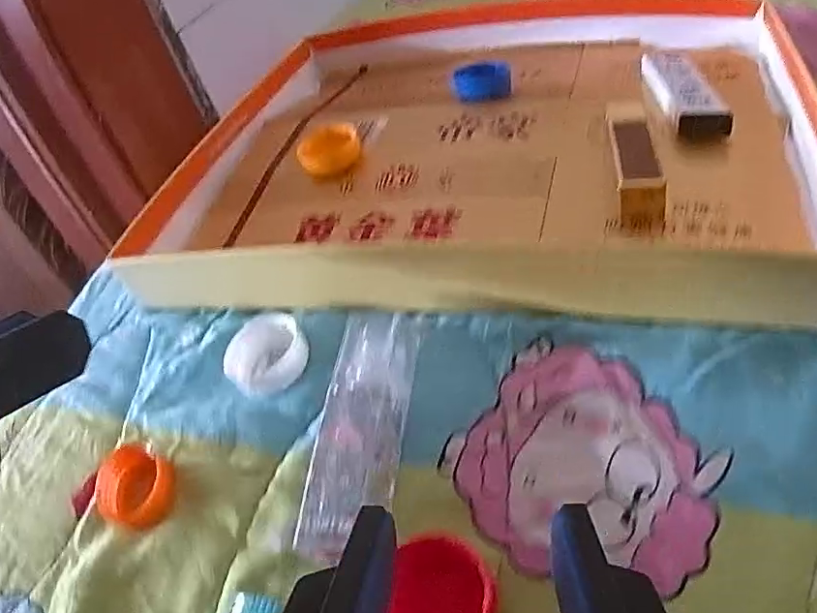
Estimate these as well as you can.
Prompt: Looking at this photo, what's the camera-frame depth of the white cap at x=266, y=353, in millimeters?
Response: Roughly 210 mm.

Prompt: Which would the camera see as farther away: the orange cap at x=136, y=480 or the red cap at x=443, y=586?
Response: The orange cap.

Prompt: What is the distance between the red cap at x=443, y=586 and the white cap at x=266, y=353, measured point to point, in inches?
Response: Roughly 4.5 in.

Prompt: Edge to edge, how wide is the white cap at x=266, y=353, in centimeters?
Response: Roughly 3.1 cm.

